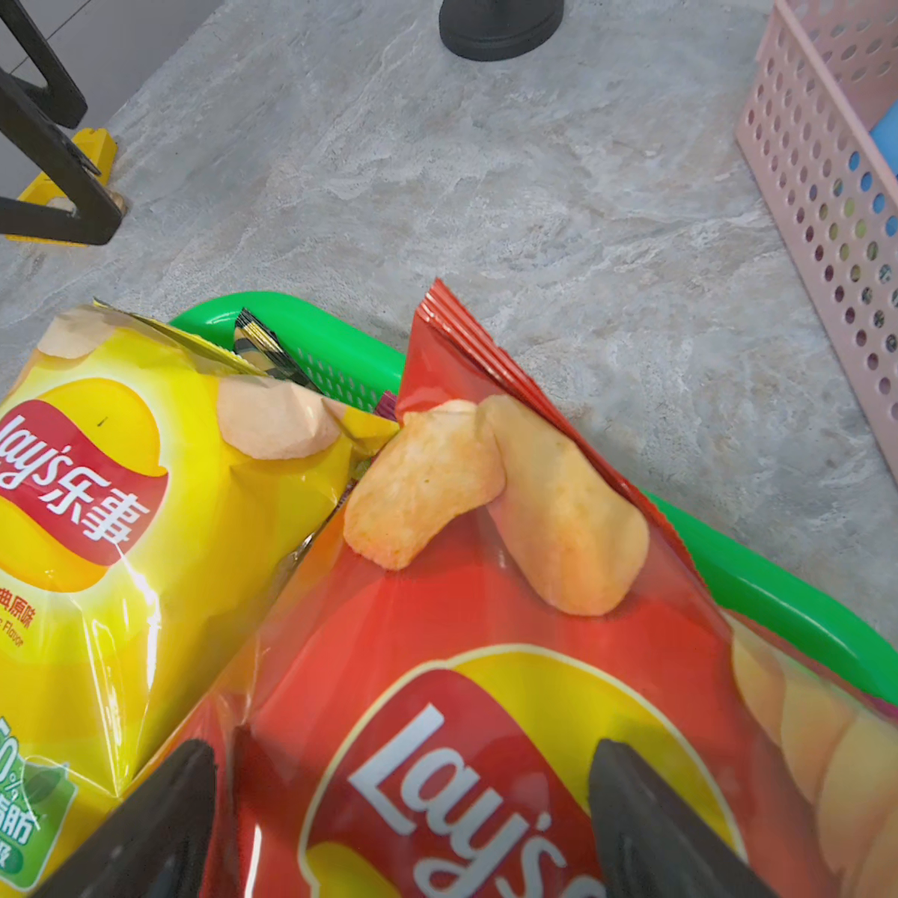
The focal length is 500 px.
Still short of the red bag at (x=481, y=622) after the jaws advance 3 cm straight ahead? Yes or no?
no
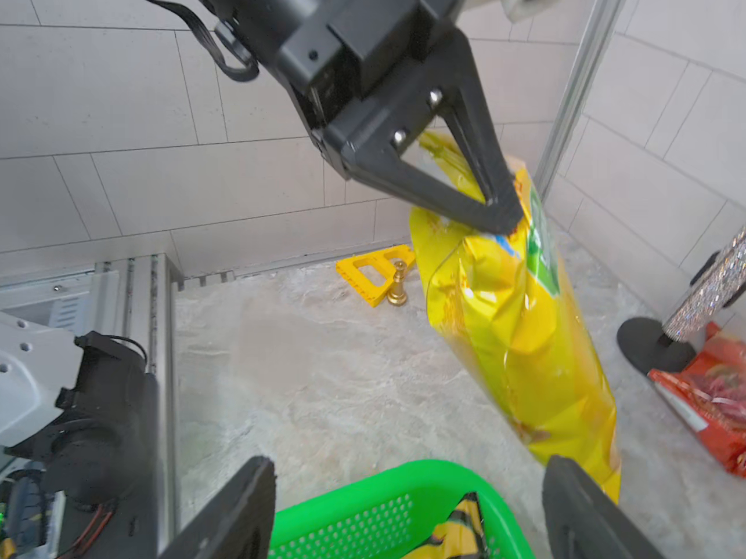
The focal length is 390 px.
Still short of the yellow potato chips bag at (x=520, y=341) after the jaws advance 5 cm straight ahead? Yes or no?
yes
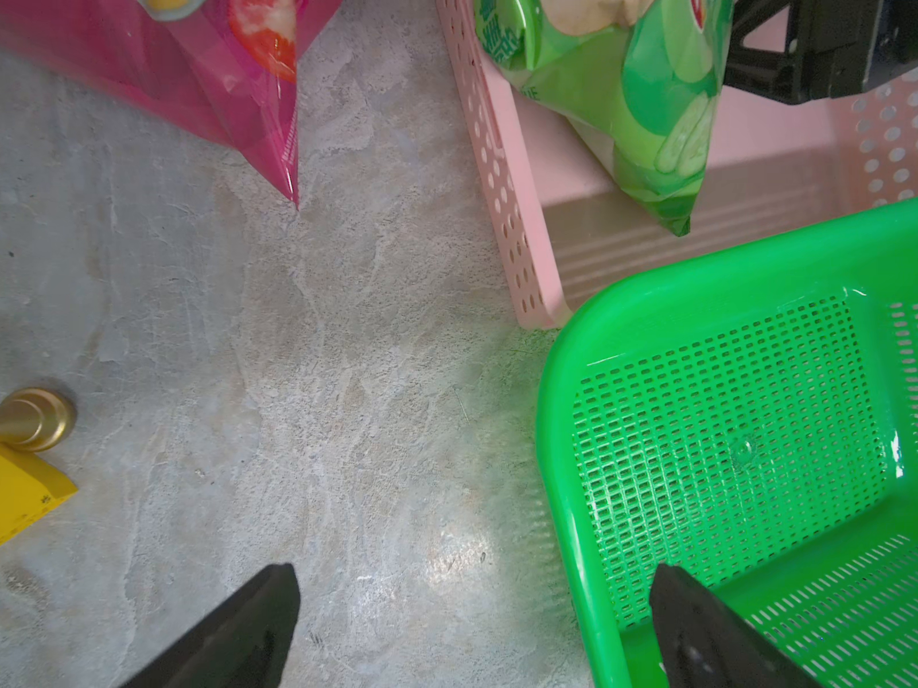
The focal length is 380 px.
Still short of the green basket at (x=716, y=280) after the jaws advance 7 cm straight ahead? Yes or no?
yes
